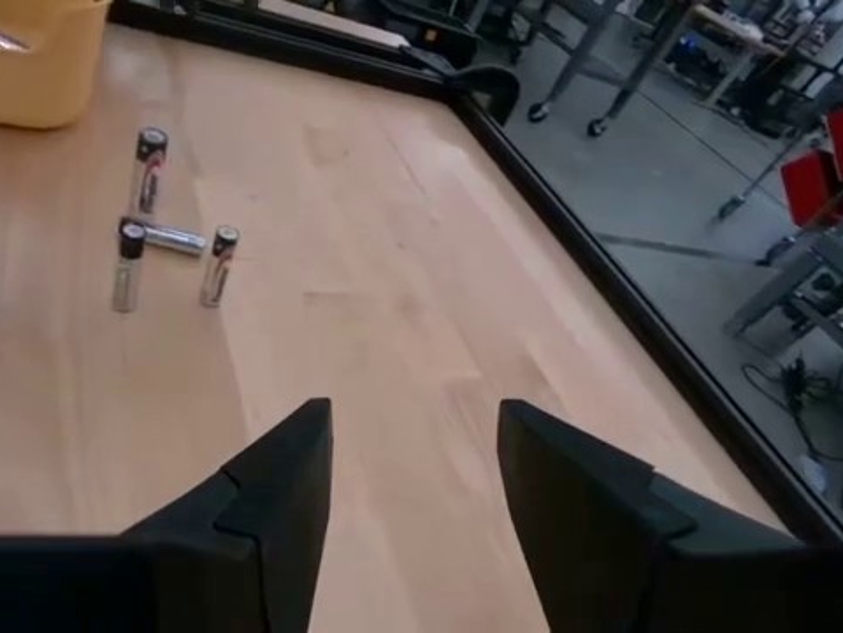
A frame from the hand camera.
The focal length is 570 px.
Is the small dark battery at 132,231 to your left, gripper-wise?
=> yep
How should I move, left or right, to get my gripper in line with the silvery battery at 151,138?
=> left
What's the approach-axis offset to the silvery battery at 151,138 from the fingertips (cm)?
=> 18 cm
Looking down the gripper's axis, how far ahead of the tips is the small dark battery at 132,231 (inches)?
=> 5 in
